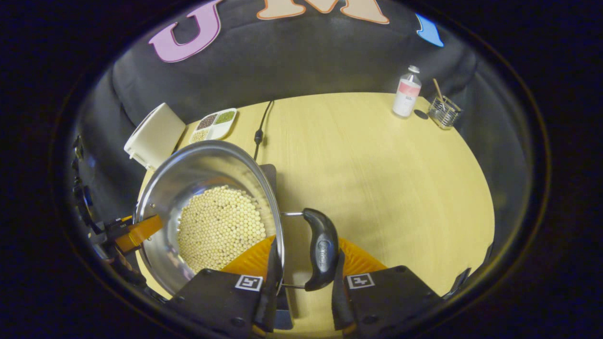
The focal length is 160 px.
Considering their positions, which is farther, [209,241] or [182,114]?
[182,114]

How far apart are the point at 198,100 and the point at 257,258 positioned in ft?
1.882

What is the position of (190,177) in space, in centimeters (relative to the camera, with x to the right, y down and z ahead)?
(-19.5, 1.5, 21.8)

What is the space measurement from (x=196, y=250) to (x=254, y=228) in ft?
0.434

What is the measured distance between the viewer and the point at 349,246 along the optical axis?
0.377ft

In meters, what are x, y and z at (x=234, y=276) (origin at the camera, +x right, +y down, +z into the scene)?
(-0.039, 0.071, 0.062)

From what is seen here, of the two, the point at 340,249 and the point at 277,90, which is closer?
the point at 340,249

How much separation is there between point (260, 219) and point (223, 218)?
66 millimetres

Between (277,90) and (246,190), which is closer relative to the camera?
(246,190)

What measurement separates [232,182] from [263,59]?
395mm

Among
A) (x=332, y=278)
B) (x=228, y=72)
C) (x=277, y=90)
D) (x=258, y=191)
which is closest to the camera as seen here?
(x=332, y=278)

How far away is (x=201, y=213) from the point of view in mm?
218

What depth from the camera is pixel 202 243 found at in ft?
0.628

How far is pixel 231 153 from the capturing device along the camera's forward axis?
177 mm

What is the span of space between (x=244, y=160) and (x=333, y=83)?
1.455 feet

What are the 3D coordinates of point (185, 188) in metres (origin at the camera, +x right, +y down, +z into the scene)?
(-0.213, 0.038, 0.223)

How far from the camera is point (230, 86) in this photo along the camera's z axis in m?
0.391

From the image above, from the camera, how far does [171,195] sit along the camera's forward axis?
8.11 inches

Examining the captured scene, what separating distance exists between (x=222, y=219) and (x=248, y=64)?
1.502 ft

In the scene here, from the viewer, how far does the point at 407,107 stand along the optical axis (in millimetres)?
321

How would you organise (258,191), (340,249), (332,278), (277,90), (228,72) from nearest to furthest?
(332,278) < (340,249) < (258,191) < (228,72) < (277,90)

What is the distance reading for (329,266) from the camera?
0.095 m

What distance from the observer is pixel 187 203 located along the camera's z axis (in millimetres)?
227
